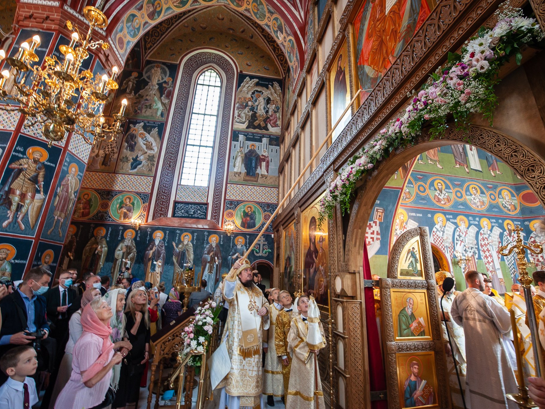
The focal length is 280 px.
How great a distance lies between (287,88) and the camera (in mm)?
13309

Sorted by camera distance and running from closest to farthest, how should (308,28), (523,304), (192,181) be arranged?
(523,304) < (308,28) < (192,181)

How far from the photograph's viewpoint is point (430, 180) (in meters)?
6.55

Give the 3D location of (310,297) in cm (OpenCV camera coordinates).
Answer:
(51, 123, 364)

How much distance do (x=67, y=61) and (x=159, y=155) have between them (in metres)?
6.99

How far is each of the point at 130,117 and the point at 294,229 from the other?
10071 mm

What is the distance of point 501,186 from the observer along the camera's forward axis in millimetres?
7255

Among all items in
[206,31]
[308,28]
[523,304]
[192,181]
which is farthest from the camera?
[206,31]

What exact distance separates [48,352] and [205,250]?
7.64 meters

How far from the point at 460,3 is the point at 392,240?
13.7ft

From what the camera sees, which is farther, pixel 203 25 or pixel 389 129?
pixel 203 25

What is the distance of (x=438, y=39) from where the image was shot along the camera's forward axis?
8.40 feet

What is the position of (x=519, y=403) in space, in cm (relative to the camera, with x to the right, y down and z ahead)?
(135, 109, 147)

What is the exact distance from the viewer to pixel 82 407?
227 centimetres

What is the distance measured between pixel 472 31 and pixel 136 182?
12.3 m

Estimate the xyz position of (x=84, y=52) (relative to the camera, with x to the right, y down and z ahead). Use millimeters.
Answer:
(-4210, -3408, 6243)

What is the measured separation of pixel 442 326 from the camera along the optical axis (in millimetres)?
4707

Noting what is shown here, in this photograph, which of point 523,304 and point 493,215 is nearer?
point 523,304

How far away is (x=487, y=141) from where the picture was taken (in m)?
1.94

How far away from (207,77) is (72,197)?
30.1ft

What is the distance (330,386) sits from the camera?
377 cm

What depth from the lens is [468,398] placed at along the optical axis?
363 centimetres

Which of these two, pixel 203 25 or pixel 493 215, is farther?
pixel 203 25
